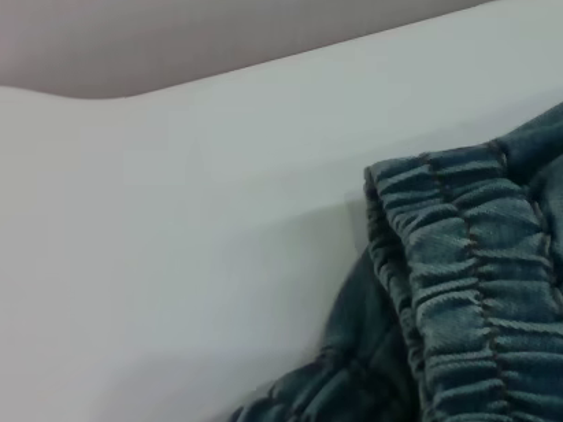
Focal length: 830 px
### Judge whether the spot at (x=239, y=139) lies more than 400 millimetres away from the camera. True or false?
False.

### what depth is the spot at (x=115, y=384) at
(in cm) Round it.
Maybe 23 centimetres.

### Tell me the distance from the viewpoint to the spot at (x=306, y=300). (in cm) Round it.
Somewhere near 25 centimetres.

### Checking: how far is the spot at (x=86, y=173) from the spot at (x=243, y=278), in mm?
66 millimetres

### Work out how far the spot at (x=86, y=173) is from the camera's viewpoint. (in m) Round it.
The camera is 0.28 metres from the spot at (x=86, y=173).

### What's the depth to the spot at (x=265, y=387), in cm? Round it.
I'd estimate 23 centimetres.

